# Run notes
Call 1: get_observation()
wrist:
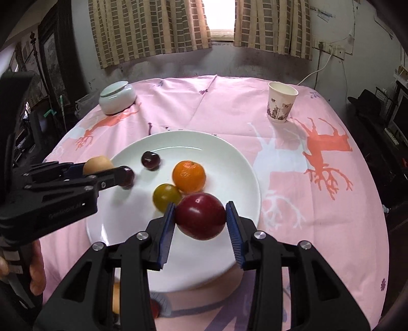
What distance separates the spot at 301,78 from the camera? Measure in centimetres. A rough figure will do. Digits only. 77
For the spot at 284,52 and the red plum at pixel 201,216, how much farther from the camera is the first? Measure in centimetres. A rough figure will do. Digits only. 47
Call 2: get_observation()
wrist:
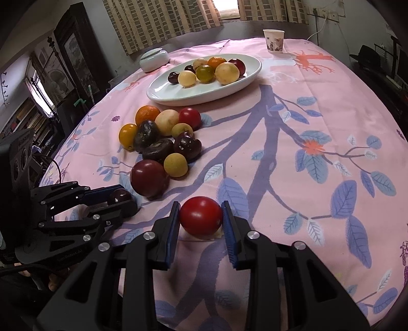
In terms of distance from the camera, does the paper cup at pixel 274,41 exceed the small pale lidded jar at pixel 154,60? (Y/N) N
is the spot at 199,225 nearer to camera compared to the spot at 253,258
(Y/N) N
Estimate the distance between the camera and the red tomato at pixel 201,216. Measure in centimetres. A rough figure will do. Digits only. 10
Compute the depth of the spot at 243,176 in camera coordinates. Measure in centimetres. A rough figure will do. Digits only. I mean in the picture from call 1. 22
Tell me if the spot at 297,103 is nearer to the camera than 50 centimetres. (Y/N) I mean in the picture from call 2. Y
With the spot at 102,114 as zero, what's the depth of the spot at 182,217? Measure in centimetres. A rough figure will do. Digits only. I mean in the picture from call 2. -31
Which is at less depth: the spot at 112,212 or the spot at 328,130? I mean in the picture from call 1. spot at 112,212
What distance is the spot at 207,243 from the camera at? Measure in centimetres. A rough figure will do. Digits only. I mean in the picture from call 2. 11
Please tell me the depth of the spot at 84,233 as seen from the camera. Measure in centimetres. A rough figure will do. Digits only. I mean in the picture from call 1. 19
